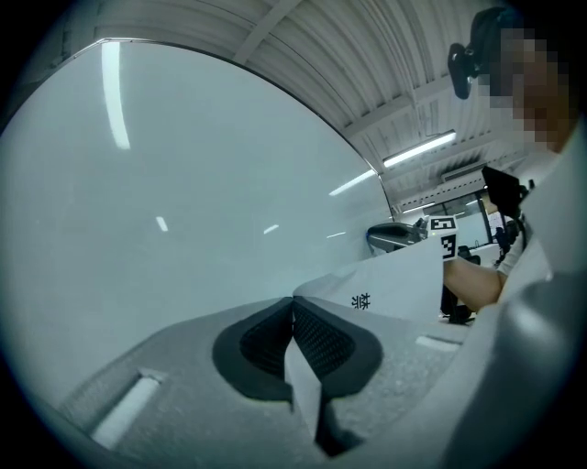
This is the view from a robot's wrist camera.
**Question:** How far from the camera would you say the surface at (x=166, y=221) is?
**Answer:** It's about 86 mm away.

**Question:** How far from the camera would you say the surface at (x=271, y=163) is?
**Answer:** It's about 172 mm away.

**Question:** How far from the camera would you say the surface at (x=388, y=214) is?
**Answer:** It's about 586 mm away.

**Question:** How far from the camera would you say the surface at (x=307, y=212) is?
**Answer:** It's about 198 mm away.

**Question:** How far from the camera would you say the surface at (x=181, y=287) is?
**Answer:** It's about 83 mm away.

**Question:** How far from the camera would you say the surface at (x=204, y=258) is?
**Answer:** It's about 100 mm away.

